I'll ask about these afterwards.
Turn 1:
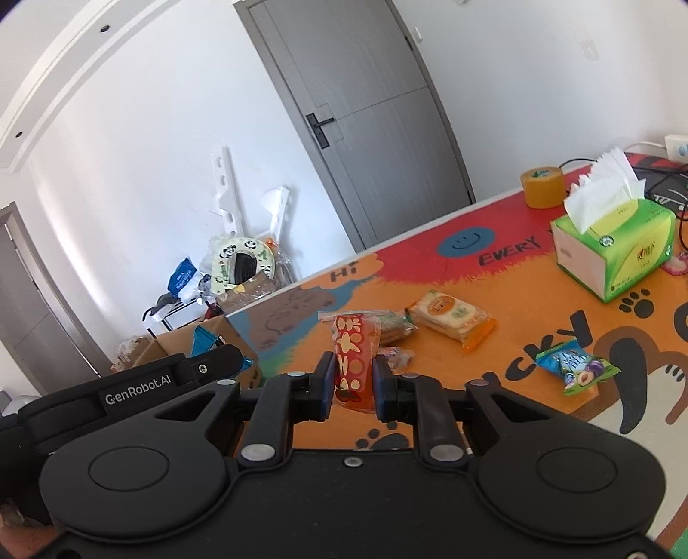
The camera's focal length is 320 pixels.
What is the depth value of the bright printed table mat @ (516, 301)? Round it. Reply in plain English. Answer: The bright printed table mat @ (516, 301) lies at roughly 0.3 m from the camera.
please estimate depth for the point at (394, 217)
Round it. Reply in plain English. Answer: The distance from the camera to the point at (394, 217) is 2.0 m.
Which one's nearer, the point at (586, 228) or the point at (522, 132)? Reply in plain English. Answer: When the point at (586, 228) and the point at (522, 132) are compared by distance to the camera, the closer is the point at (586, 228).
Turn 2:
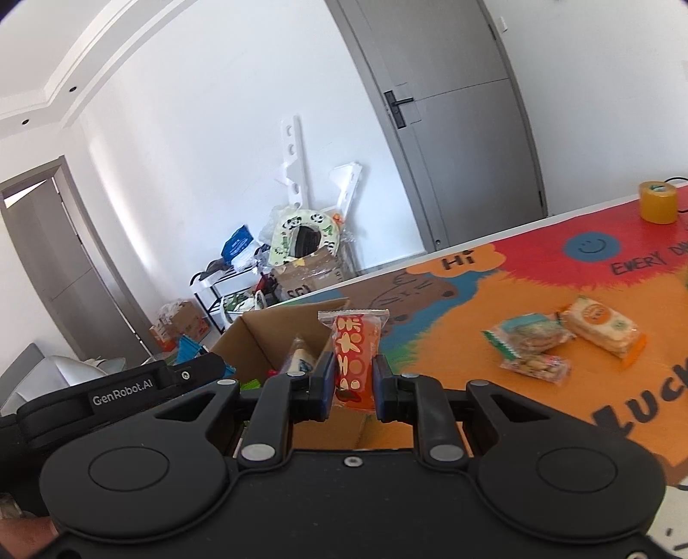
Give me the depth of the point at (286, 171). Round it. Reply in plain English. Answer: The depth of the point at (286, 171) is 1.7 m.
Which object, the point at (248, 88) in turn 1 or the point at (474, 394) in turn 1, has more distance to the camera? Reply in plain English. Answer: Between the point at (474, 394) in turn 1 and the point at (248, 88) in turn 1, the one that lies farther from the camera is the point at (248, 88) in turn 1.
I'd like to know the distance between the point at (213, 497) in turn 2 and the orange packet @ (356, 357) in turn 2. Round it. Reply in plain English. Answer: The orange packet @ (356, 357) in turn 2 lies at a distance from the point at (213, 497) in turn 2 of about 0.1 m.
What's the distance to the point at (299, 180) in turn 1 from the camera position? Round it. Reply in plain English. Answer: The point at (299, 180) in turn 1 has a depth from the camera of 1.8 m.
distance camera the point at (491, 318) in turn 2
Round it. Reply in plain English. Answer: In camera coordinates, the point at (491, 318) in turn 2 has a depth of 0.3 m.
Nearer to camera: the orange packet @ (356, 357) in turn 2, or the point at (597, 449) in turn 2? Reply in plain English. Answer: Out of the orange packet @ (356, 357) in turn 2 and the point at (597, 449) in turn 2, closest to the camera is the point at (597, 449) in turn 2.
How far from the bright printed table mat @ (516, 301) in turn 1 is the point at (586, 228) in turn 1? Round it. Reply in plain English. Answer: Straight-line distance, the point at (586, 228) in turn 1 to the bright printed table mat @ (516, 301) in turn 1: 0.1 m.
